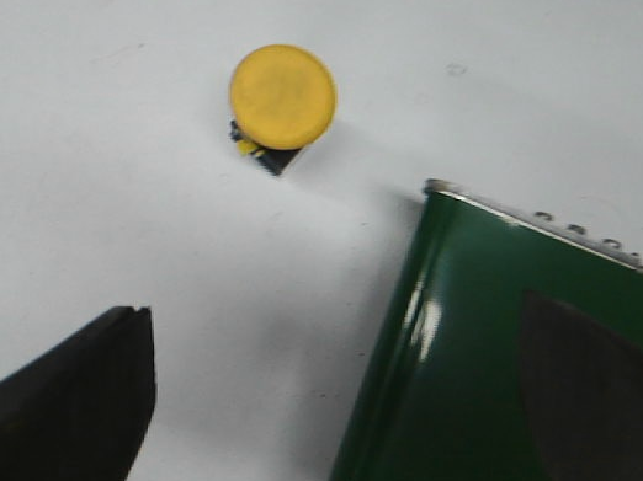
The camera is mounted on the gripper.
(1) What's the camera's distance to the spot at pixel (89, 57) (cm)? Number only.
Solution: 28.0
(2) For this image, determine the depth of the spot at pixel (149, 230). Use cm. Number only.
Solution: 27.9
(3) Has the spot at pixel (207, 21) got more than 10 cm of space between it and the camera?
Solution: Yes.
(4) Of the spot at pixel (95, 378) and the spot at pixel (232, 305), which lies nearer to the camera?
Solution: spot at pixel (95, 378)
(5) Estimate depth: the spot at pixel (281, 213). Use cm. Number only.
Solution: 28.4
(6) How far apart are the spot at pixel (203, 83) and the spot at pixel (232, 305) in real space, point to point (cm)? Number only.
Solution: 10.5
